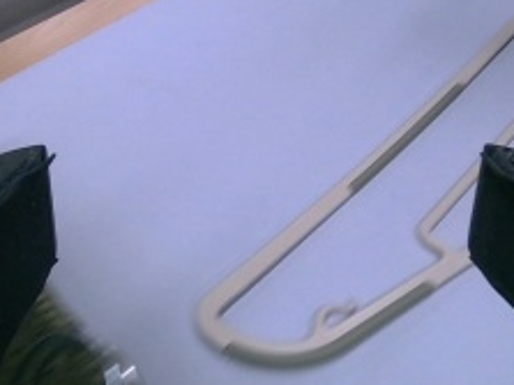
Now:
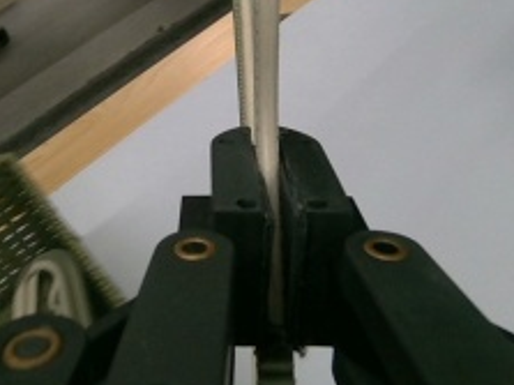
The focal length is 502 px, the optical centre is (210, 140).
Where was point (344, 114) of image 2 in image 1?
[264, 58]
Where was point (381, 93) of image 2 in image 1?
[304, 41]
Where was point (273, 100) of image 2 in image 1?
moved
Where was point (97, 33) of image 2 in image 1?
[21, 20]
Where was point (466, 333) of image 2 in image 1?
on the gripper
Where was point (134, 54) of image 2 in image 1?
hidden
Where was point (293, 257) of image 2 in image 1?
on the gripper
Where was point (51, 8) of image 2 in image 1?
out of view
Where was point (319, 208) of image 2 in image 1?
on the gripper
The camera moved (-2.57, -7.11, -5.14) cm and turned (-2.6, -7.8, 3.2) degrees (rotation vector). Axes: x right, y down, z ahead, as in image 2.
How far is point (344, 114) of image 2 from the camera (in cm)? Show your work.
Match in image 1: (264, 58)
Lens distortion: small
Without the rotation = (264, 58) rotated by (2.6, 7.8, -3.2) degrees = (330, 27)
Shift in y = 27 - 114 = -87 px
Pixels from centre = 27 - 140 = -113 px
Depth = (focal length * move down - pixels from centre * move ahead) / shift = (502 * (-7.11) - (-113) * (-5.14)) / (-87) = (-3569.22 - 580.82) / (-87) = -4150.04 / (-87) = 47.7 cm
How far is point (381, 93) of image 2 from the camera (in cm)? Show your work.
Match in image 1: (304, 41)
Lens distortion: small
Without the rotation = (304, 41) rotated by (2.6, 7.8, -3.2) degrees = (372, 6)
Shift in y = 6 - 93 = -87 px
Pixels from centre = 6 - 140 = -134 px
Depth = (focal length * move down - pixels from centre * move ahead) / shift = (502 * (-7.11) - (-134) * (-5.14)) / (-87) = (-3569.22 - 688.76) / (-87) = -4257.98 / (-87) = 48.9 cm
